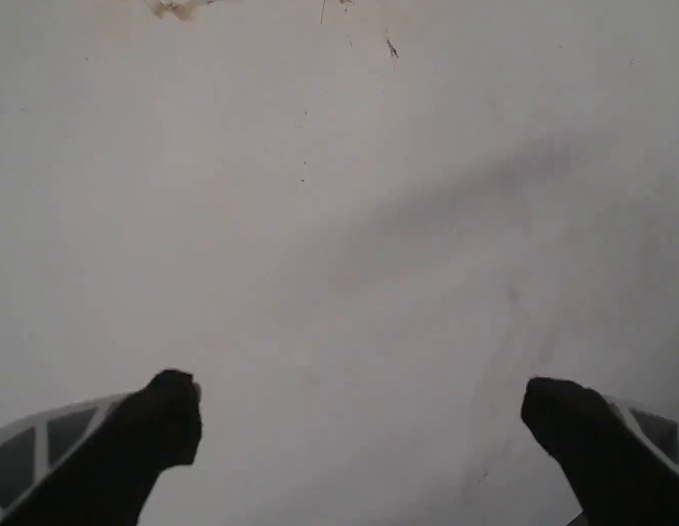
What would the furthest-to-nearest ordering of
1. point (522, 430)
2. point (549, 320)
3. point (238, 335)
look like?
point (522, 430) > point (549, 320) > point (238, 335)

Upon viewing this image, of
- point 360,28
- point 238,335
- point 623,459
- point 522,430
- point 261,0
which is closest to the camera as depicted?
point 623,459

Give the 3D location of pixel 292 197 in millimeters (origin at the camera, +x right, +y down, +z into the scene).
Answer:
(-27, -38, 285)

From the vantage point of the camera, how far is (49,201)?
22.1 cm

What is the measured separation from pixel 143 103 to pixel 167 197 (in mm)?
47

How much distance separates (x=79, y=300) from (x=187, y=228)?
0.214 ft

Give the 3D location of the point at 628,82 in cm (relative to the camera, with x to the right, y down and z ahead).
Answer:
(25.6, -16.1, 40.2)

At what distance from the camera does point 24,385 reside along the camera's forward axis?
243 millimetres

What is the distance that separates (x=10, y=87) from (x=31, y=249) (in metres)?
0.074

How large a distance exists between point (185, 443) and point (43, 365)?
7.49 inches

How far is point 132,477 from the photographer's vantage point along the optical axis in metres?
0.086

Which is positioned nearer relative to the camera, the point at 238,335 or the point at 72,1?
the point at 72,1

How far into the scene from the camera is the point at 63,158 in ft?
0.712

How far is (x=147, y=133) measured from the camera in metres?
0.232

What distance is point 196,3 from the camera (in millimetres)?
220

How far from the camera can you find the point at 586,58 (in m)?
0.365

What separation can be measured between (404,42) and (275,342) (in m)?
0.201

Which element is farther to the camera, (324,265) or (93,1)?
(324,265)

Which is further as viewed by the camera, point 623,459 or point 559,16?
point 559,16

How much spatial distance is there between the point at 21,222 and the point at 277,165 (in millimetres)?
130

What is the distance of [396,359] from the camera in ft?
1.251

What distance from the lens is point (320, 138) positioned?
0.279m

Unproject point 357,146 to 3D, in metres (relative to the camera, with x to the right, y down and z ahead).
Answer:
(0.011, -0.070, 0.293)
